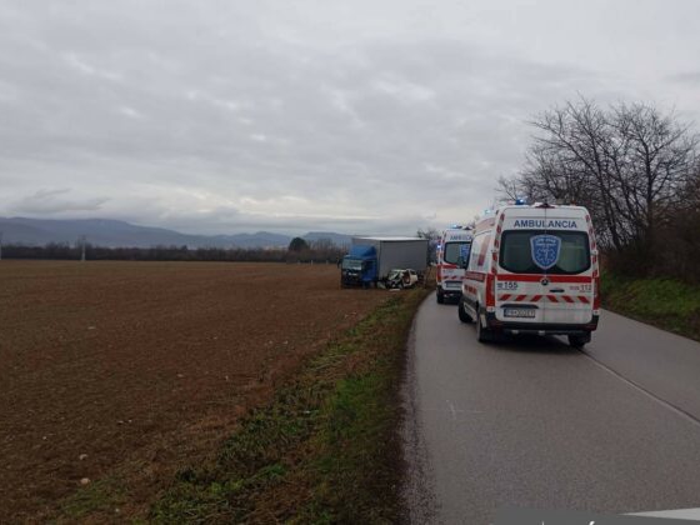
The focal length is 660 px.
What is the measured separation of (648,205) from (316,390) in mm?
23735

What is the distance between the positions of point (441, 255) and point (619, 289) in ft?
26.6

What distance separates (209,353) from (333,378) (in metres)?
5.90

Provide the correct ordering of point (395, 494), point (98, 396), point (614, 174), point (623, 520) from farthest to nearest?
point (614, 174) → point (98, 396) → point (395, 494) → point (623, 520)

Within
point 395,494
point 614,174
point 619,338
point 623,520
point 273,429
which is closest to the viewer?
point 623,520

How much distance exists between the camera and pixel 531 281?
38.3ft

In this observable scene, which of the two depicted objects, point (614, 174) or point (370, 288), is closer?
point (614, 174)

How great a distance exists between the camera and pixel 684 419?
696 cm

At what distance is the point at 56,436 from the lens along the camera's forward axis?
8.40 metres

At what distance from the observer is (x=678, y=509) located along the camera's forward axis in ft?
14.3

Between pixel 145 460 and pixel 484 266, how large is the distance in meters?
7.50

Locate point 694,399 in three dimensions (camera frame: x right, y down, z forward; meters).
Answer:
(4.18, 1.66, 7.96)

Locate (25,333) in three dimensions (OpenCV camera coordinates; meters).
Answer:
(-9.43, 2.05, 19.25)

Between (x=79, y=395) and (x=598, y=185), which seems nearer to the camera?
(x=79, y=395)

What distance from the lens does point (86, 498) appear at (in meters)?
6.12

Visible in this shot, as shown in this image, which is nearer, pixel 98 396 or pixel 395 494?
pixel 395 494

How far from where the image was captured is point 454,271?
23621 millimetres

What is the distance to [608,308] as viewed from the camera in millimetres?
23553

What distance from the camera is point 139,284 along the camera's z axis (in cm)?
4711

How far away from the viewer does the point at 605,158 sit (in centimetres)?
2986

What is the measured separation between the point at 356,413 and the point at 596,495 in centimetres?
301

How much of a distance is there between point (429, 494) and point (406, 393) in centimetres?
351

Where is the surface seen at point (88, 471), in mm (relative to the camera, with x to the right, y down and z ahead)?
(-2814, 2251, 7109)
